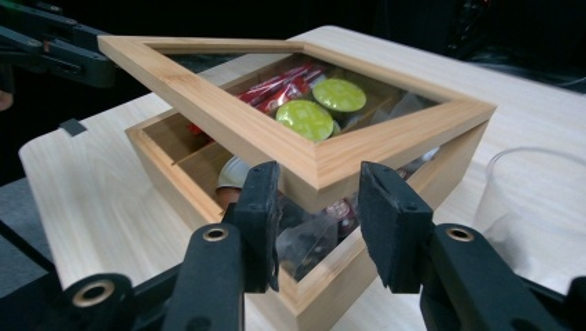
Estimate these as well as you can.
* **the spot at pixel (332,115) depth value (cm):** 29
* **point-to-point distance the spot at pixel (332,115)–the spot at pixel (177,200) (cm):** 16
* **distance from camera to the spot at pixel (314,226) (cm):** 19
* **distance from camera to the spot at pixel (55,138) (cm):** 40
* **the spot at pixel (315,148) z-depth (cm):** 14
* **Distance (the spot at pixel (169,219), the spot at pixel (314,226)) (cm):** 16
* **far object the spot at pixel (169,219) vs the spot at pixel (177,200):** spot at pixel (169,219)
